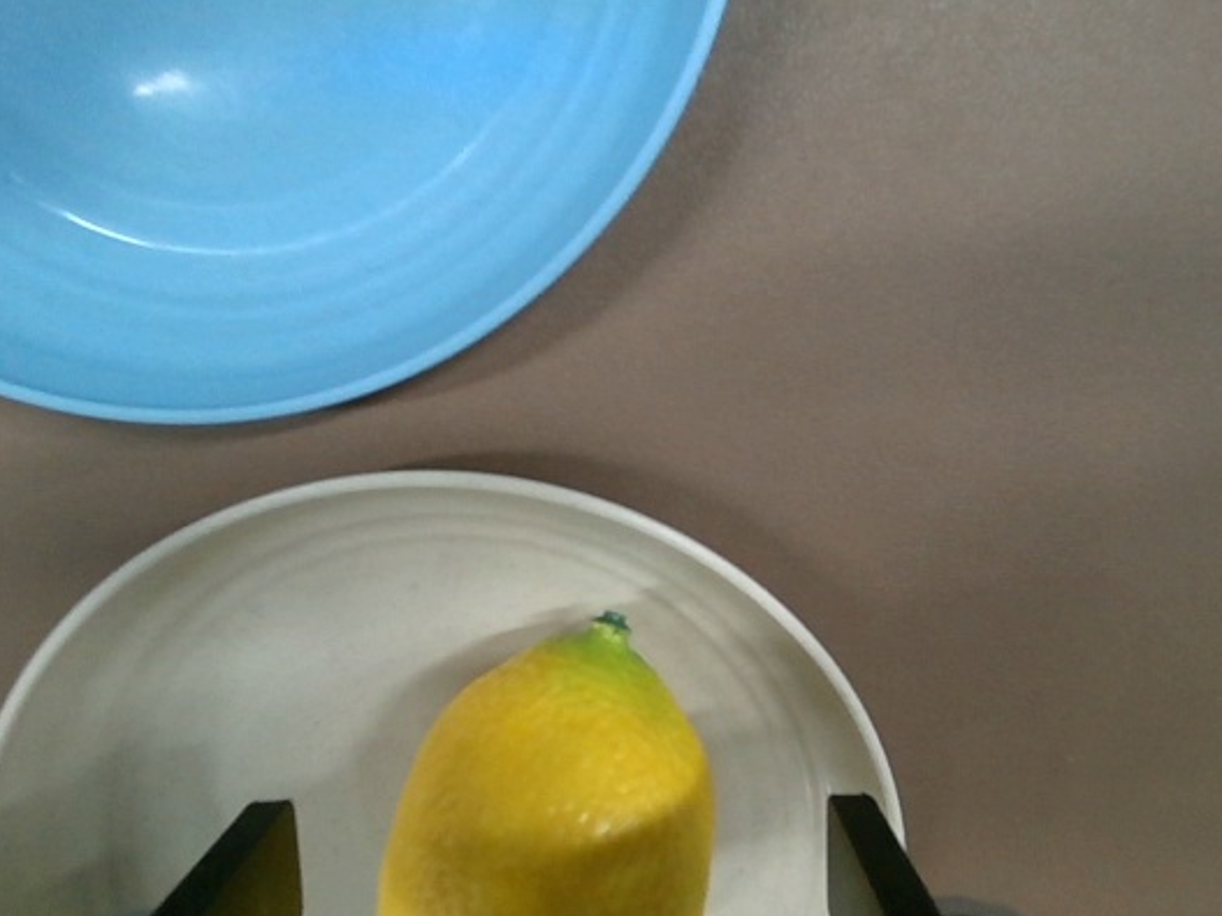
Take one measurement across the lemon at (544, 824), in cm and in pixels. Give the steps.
Actual size ≈ 5.9 cm
Endpoints: (395, 824), (715, 824)
Apparent size = 715 - 395 = 320 px
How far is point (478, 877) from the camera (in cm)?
14.9
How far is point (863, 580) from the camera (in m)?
0.199
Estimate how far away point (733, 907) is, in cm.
20.7
